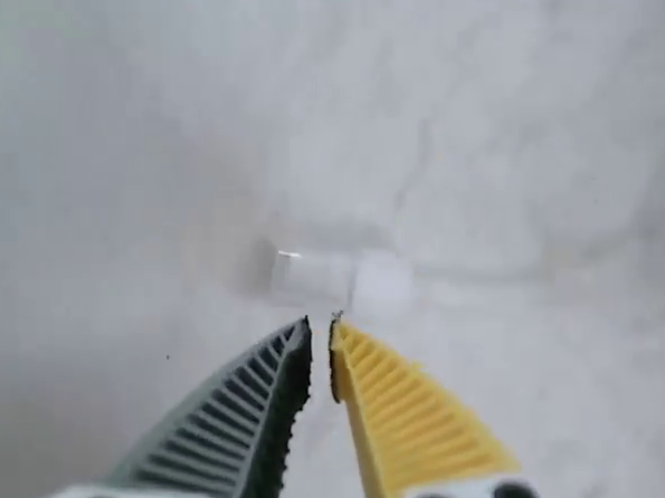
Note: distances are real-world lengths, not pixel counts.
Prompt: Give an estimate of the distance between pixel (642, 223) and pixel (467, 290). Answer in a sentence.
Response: It's about 6.4 cm.

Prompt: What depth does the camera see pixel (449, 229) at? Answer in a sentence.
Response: Pixel (449, 229) sits about 17.2 cm away.

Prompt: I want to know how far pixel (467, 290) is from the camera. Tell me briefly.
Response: 17.2 cm from the camera.

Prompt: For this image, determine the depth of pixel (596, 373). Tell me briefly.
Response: Roughly 17.3 cm.

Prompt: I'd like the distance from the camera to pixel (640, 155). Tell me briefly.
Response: Looks like 17.2 cm.

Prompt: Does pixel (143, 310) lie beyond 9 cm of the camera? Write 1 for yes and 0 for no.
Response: 1

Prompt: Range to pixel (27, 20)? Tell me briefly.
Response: Maybe 17.0 cm.

